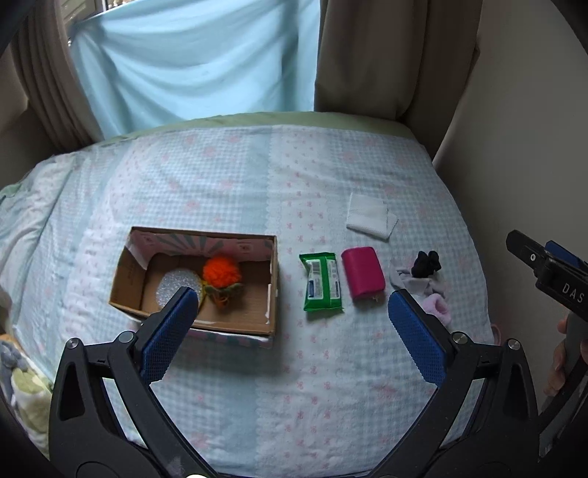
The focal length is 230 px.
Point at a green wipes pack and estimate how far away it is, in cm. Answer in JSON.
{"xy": [323, 281], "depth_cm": 41.8}
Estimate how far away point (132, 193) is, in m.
0.57
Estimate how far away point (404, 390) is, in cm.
30.2
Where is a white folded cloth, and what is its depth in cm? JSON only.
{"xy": [372, 216], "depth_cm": 51.2}
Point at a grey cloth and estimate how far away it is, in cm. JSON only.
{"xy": [418, 284], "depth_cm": 40.8}
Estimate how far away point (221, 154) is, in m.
0.64
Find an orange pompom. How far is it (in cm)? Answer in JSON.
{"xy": [222, 271], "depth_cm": 39.0}
